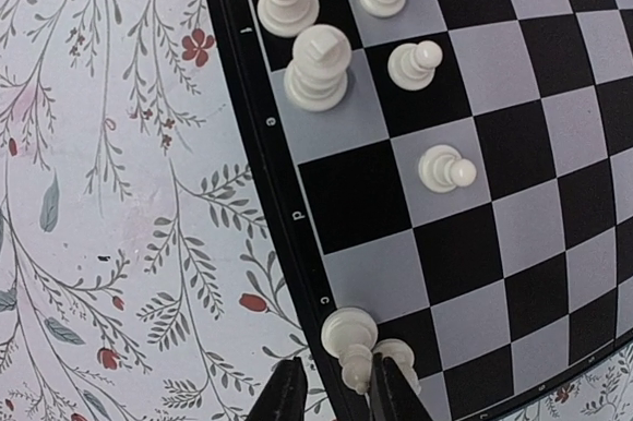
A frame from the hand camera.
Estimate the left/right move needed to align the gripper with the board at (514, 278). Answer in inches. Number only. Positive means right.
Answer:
+3
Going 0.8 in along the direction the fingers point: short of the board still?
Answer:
Yes
